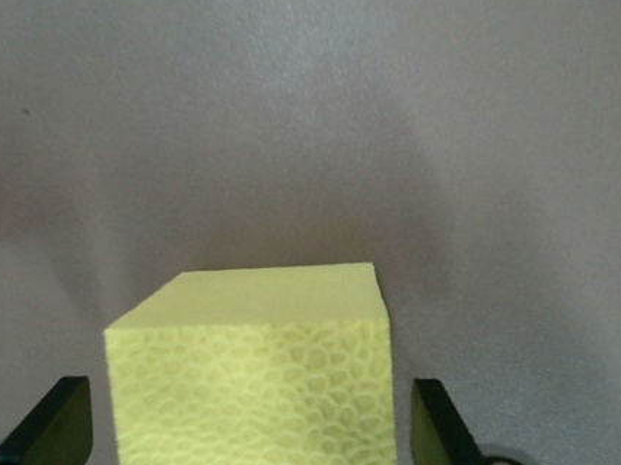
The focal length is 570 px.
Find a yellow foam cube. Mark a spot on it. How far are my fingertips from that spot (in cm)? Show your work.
Where the fingertips would meet: at (250, 412), depth ≈ 16.4 cm
Yellow foam cube: at (250, 375), depth ≈ 12.1 cm
Ahead = object depth - fingertip depth = 12.1 - 16.4 = -4.3 cm
Right of the fingertips ≈ 0.3 cm
Down from the fingertips ≈ -2.5 cm
Straight-line distance = √(ahead² + right² + down²) = √((-4.3)² + 0.3² + (-2.5)²) = 5.0 cm
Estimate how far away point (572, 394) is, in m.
0.174
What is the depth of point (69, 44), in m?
0.181
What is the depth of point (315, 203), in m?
0.177
